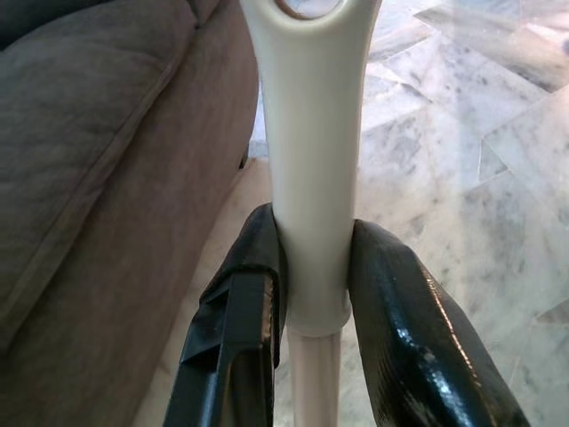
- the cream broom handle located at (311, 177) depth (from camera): 7.7 centimetres.
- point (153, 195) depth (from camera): 47.7 centimetres.
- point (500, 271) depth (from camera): 77.7 centimetres.
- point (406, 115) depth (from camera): 108.3 centimetres.
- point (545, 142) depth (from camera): 97.2 centimetres.
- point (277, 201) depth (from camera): 8.2 centimetres.
